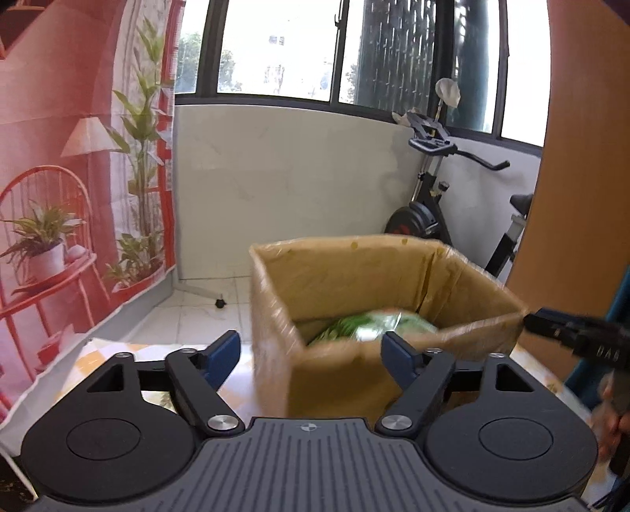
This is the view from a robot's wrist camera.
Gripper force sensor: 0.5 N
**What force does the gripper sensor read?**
0.5 N

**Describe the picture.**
A black gripper with blue-tipped fingers faces an open brown box holding a green package, with a pink printed backdrop on the left and an exercise bike by the windows.

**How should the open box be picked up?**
Grip a side wall gently, keeping it upright.

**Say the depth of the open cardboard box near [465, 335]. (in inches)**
The distance from the camera to the open cardboard box near [465, 335] is 9.2 in.

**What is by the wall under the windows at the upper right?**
It is an exercise bike.

